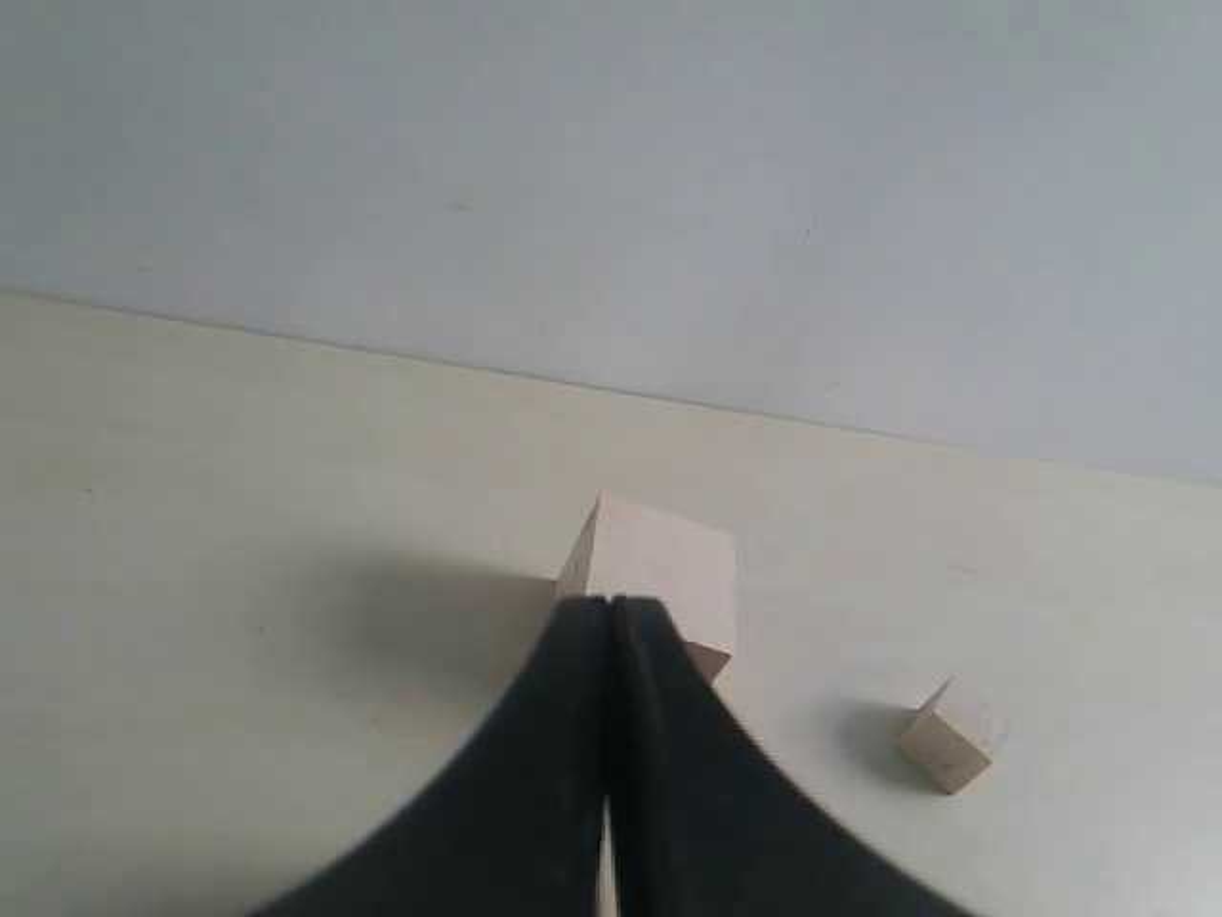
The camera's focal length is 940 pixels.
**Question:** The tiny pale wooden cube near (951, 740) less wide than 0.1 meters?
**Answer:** Yes

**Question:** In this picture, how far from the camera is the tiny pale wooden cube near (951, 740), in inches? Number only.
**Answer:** 20.9

